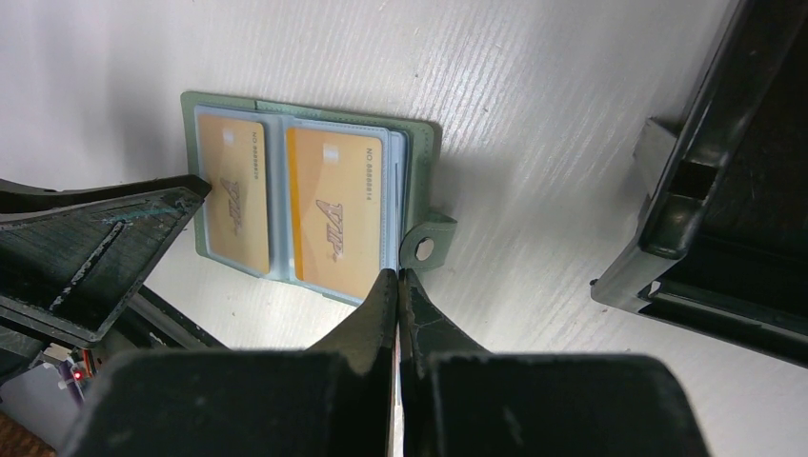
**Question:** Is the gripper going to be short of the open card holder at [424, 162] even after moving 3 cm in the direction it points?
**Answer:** yes

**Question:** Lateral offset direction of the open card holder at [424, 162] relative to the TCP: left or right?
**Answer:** right

